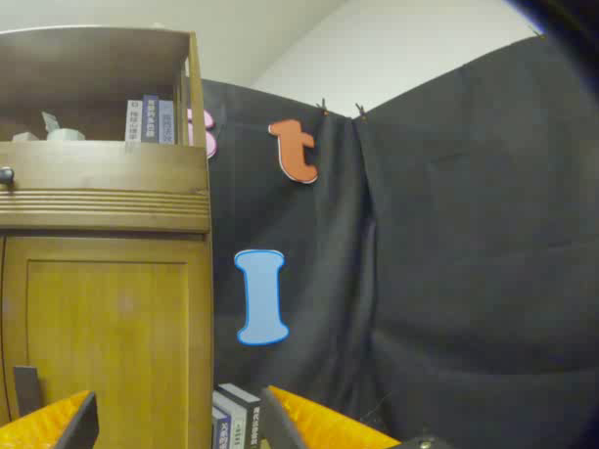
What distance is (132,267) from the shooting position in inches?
13.54

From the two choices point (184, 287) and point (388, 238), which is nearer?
point (184, 287)

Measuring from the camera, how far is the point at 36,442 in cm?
5.3

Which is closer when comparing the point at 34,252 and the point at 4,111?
the point at 34,252

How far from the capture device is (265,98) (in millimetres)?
1164

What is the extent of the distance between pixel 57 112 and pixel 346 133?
1105 mm

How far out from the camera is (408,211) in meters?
1.09

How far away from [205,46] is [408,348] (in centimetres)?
270.7

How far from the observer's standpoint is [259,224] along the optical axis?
93.7 centimetres

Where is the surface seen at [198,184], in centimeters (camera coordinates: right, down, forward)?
(-13.9, -6.6, 42.3)

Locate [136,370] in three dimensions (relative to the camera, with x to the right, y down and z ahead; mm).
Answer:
(-189, 206, 309)

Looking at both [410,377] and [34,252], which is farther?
[410,377]

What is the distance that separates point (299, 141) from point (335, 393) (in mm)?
1004

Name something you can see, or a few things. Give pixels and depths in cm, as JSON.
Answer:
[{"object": "shoe cabinet", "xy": [34, 316], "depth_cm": 25.3}]

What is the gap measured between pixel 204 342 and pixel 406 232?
881mm

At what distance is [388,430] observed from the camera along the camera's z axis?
33.86 inches

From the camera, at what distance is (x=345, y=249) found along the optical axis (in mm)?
1060

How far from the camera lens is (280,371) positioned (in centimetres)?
83.3
